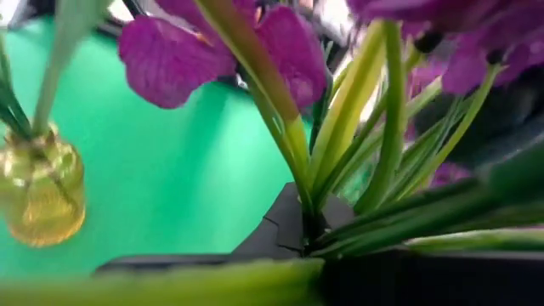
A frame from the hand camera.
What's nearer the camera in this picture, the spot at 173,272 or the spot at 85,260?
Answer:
the spot at 173,272
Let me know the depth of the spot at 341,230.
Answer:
6.7 centimeters
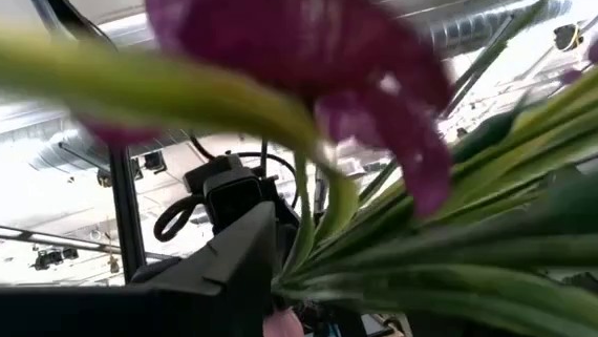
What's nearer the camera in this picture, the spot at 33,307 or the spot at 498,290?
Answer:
the spot at 33,307
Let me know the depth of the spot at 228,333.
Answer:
6.2 centimeters
